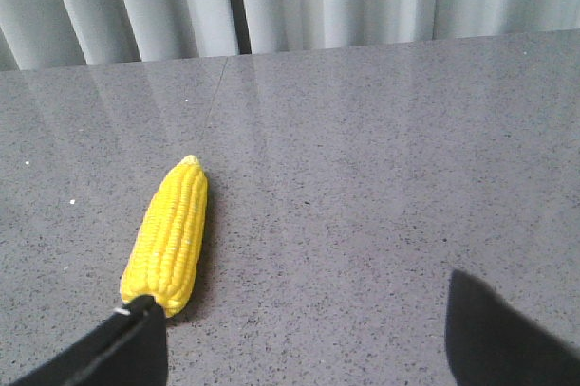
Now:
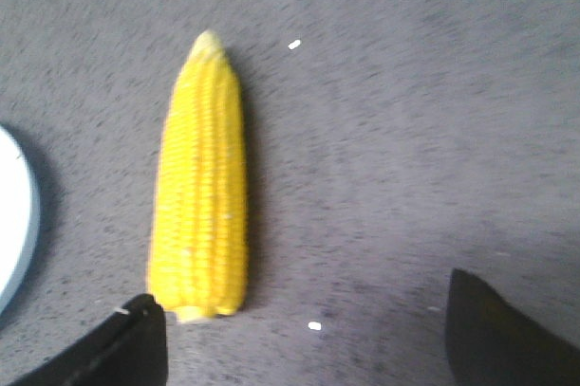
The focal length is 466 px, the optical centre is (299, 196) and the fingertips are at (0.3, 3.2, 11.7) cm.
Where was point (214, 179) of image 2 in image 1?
[183, 220]
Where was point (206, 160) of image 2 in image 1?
[179, 210]
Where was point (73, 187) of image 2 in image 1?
[68, 249]
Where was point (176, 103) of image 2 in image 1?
[163, 183]
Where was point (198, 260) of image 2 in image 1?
[163, 260]
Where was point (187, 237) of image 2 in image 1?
[158, 247]
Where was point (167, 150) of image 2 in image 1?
[152, 206]
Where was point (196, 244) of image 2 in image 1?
[163, 251]
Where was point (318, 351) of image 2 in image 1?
[239, 344]
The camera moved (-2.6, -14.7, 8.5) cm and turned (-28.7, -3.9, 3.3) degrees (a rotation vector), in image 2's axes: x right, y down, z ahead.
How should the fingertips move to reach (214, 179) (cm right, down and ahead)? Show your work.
Match in image 1: (183, 220)
Lens distortion: small
Without the rotation = (183, 220) rotated by (28.7, 3.9, -3.3) degrees = (201, -20)
Shift in y = -20 - 179 = -199 px
Pixels from centre = -20 - 196 = -216 px
Depth = (focal length * move down - pixels from centre * move ahead) / shift = (466 * (-14.7) - (-216) * 8.5) / (-199) = (-6850.2 - (-1836)) / (-199) = -5014.2 / (-199) = 25.2 cm
Right of the camera = (x - centre x) * depth / focal length = (214 - 299) * 25.2 / 466 = -4.6 cm
Down from the camera = (y - centre y) * depth / focal length = (179 - 196) * 25.2 / 466 = -0.9 cm
Offset = (right, down, depth) - fingertips = (-4.6, -0.9, 25.2) - (0.3, 3.2, 11.7) = (-4.9, -4.1, 13.5) cm
Between the fingers? no
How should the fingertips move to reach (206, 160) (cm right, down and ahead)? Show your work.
Match in image 1: (179, 210)
Lens distortion: small
Without the rotation = (179, 210) rotated by (28.7, 3.9, -3.3) degrees = (195, -32)
Shift in y = -32 - 160 = -192 px
Pixels from centre = -32 - 196 = -228 px
Depth = (focal length * move down - pixels from centre * move ahead) / shift = (466 * (-14.7) - (-228) * 8.5) / (-192) = (-6850.2 - (-1938)) / (-192) = -4912.2 / (-192) = 25.6 cm
Right of the camera = (x - centre x) * depth / focal length = (206 - 299) * 25.6 / 466 = -5.1 cm
Down from the camera = (y - centre y) * depth / focal length = (160 - 196) * 25.6 / 466 = -2.0 cm
Offset = (right, down, depth) - fingertips = (-5.1, -2.0, 25.6) - (0.3, 3.2, 11.7) = (-5.4, -5.2, 13.9) cm
Between the fingers? no
